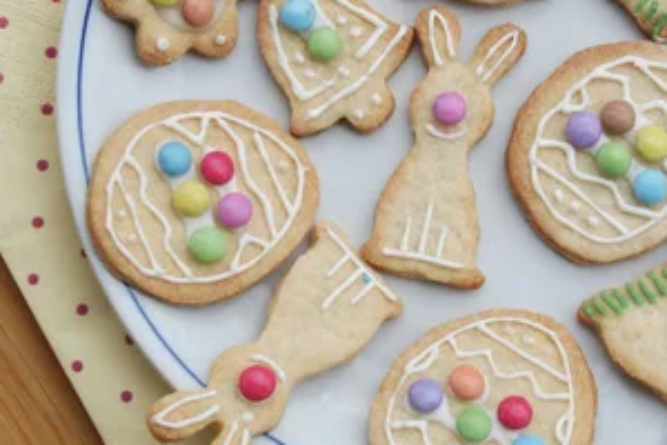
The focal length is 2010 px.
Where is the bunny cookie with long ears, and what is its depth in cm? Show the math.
Position in the image: (441, 156)
Edge pixels: (416, 279), (459, 23)
Size in pixels = √((459 - 416)² + (279 - 23)²) = 260 px
Actual size ≈ 8.4 cm
Depth = focal length · actual size / size in pixels = 2010 · 8.4 / 260 = 64.9 cm
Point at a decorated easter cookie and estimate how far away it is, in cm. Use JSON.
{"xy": [279, 357], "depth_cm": 64.4}
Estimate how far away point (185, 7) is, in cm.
64.5
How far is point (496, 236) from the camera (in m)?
0.67
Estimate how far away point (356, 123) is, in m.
0.66
